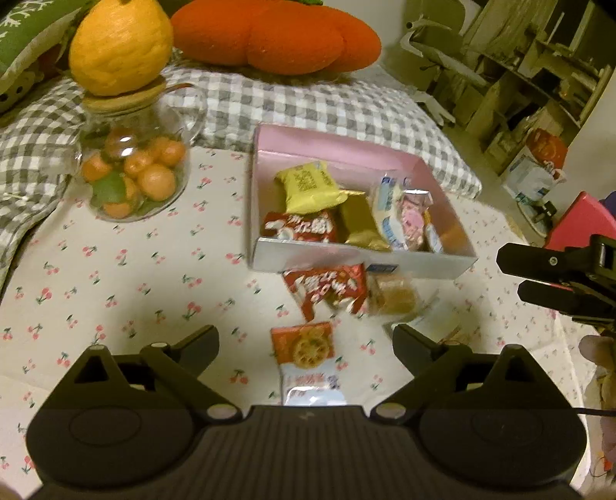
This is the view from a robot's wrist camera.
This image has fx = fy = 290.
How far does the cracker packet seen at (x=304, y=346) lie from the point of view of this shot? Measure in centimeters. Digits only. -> 22.0
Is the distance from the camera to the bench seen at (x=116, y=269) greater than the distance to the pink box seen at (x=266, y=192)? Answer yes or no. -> no
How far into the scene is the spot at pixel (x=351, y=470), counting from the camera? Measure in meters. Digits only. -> 0.042
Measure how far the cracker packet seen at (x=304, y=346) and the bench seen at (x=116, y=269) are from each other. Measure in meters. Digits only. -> 0.181
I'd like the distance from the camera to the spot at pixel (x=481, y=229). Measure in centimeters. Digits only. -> 41.8
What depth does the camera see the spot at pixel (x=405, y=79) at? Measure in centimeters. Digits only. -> 183.1
